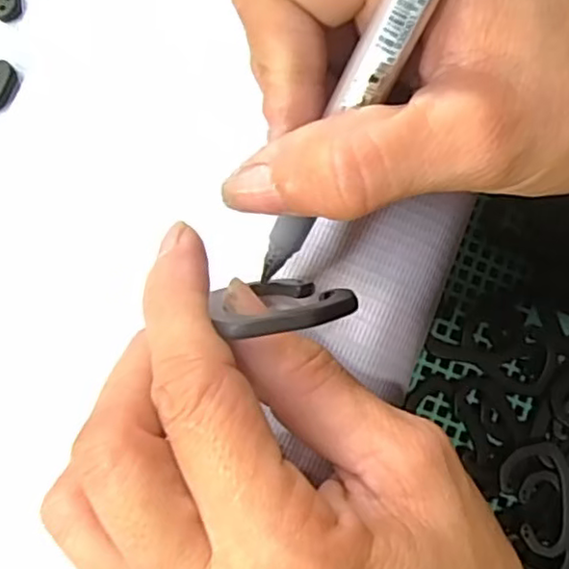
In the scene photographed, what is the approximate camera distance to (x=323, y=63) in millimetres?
141

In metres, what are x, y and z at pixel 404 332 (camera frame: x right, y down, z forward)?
(0.034, 0.014, 0.181)

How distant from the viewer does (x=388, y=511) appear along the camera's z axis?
5.18 inches

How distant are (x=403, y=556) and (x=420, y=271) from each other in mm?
84

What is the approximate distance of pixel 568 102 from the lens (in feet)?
0.423

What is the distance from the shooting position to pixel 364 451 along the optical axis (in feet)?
0.449

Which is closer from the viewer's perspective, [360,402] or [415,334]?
[360,402]

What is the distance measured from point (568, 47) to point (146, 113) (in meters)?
0.127

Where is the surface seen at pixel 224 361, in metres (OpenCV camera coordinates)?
(-0.011, 0.015, 0.126)

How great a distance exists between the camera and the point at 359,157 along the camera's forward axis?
5.06 inches

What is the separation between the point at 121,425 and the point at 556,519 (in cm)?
26.8

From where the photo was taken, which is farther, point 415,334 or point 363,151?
point 415,334

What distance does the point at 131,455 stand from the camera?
4.78 inches

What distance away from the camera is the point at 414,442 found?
0.448 ft

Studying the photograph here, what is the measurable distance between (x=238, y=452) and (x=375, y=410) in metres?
0.036

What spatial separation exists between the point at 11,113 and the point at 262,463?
0.136 m

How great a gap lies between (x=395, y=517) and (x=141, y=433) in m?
0.053

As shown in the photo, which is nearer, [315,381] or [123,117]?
[315,381]

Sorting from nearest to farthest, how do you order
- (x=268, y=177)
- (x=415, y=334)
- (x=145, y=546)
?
(x=145, y=546) → (x=268, y=177) → (x=415, y=334)

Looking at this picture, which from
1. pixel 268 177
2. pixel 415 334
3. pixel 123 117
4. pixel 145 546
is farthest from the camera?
pixel 123 117

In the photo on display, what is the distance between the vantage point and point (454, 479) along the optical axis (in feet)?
0.449

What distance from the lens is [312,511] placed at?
0.385 ft

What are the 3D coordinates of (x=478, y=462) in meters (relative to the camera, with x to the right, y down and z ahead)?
(0.096, 0.088, 0.320)
